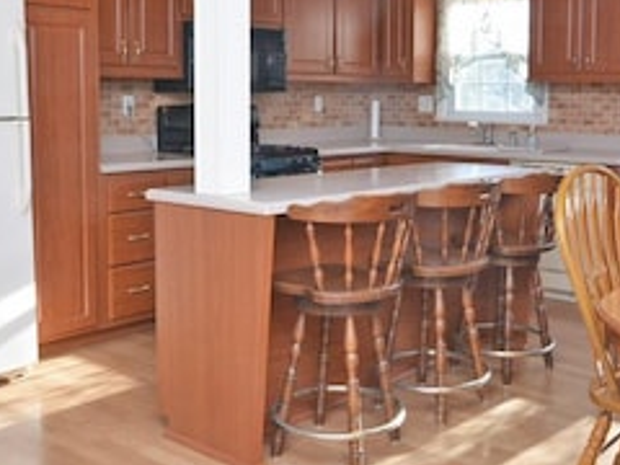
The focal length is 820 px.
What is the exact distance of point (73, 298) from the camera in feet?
13.4

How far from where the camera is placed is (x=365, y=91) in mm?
6260

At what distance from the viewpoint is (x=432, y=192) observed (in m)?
2.88

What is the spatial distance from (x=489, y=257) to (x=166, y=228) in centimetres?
132

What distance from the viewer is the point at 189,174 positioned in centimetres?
439

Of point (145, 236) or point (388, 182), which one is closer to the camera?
point (388, 182)

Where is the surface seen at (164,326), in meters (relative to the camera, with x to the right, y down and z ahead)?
(-0.51, 0.33, 3.06)

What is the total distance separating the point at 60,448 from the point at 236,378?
2.35 feet

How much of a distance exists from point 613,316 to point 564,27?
3572mm

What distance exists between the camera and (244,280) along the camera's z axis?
2706 mm

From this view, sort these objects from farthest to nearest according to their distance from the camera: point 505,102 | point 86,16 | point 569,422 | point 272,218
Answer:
point 505,102 → point 86,16 → point 569,422 → point 272,218

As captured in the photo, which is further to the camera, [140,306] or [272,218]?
[140,306]

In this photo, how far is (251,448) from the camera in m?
2.79

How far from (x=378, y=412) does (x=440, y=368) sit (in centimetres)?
30

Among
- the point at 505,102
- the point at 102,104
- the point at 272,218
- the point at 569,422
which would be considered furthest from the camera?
the point at 505,102

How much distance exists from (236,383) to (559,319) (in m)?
2.34

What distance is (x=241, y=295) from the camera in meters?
2.72

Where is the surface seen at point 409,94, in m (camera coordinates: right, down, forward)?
(0.77, -1.07, 6.20)

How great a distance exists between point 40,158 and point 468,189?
2018 millimetres

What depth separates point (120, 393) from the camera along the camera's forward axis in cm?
355

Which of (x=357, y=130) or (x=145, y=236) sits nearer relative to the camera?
(x=145, y=236)

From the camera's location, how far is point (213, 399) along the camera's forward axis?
9.48 feet

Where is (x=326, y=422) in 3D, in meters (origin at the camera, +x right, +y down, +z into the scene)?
(0.07, 0.69, 3.14)
